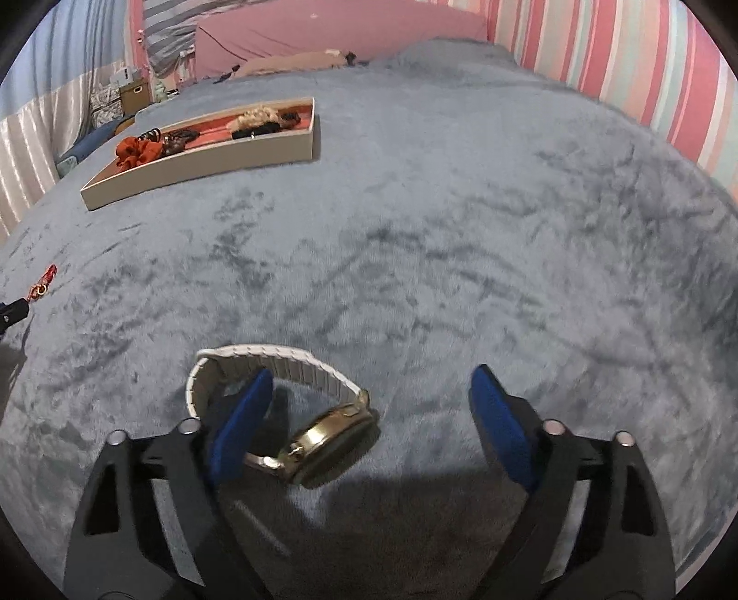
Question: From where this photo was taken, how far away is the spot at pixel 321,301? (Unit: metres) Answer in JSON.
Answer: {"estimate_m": 0.160}

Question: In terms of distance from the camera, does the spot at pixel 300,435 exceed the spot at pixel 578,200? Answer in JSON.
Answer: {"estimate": false}

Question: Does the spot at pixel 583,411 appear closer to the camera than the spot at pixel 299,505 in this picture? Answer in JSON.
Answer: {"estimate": false}

